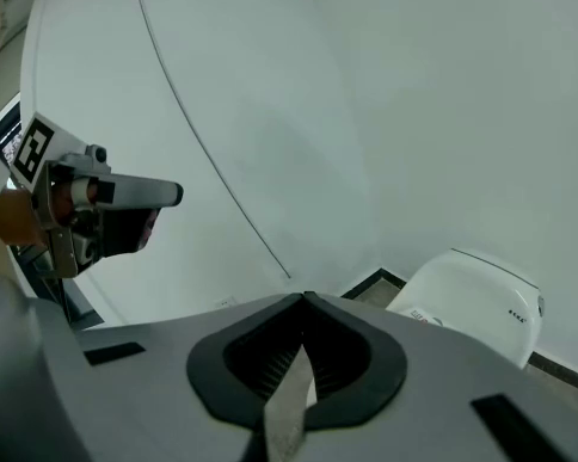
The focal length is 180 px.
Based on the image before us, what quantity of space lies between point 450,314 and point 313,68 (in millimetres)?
1029

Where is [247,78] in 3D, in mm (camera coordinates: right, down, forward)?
(-172, -574, 537)

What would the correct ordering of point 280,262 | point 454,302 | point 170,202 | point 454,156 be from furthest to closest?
point 280,262 → point 454,156 → point 454,302 → point 170,202

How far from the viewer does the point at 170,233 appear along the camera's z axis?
0.629 meters

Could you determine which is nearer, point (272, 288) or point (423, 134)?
point (423, 134)

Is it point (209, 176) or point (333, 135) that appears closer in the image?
point (209, 176)

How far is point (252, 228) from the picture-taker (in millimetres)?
743

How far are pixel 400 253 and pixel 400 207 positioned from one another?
0.933 feet

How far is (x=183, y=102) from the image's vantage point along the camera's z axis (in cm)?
49.7

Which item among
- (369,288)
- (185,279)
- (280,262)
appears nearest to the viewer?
(185,279)

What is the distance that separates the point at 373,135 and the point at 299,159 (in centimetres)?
37.4

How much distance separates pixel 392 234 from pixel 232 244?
799mm

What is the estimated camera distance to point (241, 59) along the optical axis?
1.643 feet

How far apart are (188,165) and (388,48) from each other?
2.831 ft

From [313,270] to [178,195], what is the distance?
2.741 feet

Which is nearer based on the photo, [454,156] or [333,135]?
[454,156]

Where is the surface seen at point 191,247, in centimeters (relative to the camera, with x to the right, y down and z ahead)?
(-38.0, 7.2, 67.5)

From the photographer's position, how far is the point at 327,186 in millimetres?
811

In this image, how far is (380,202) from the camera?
863 millimetres

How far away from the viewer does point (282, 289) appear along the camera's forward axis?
0.903 metres

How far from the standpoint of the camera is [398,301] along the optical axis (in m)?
0.487

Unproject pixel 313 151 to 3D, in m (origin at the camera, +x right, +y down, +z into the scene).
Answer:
(0.104, -0.348, 0.729)

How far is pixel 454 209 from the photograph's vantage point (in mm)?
505
